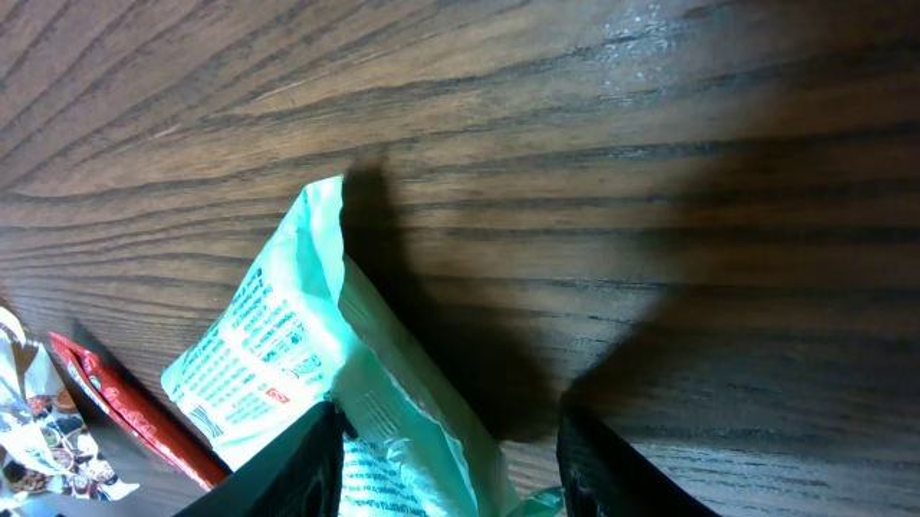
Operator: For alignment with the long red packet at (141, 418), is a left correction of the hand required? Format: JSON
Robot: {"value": true}
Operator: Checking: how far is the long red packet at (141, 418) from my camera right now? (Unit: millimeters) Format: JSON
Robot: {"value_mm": 207}
